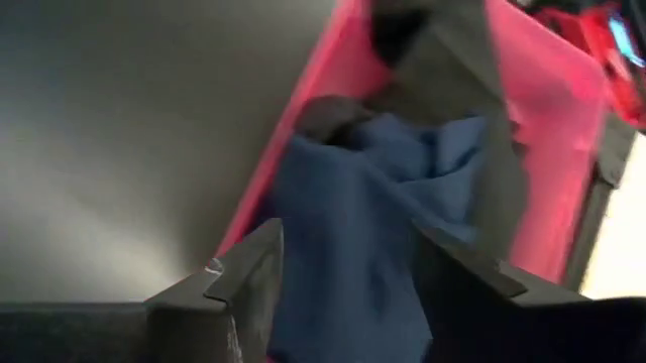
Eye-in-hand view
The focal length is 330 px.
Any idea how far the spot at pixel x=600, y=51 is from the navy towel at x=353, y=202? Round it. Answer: 120 cm.
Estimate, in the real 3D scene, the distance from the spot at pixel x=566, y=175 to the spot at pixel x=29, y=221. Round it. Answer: 34 cm.
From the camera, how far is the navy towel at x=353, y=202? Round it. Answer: 14 cm.
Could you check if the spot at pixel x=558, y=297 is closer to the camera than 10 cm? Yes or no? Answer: Yes.
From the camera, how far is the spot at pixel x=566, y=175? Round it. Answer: 22 cm.
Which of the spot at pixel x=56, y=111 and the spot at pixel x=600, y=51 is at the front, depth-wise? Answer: The spot at pixel x=56, y=111.
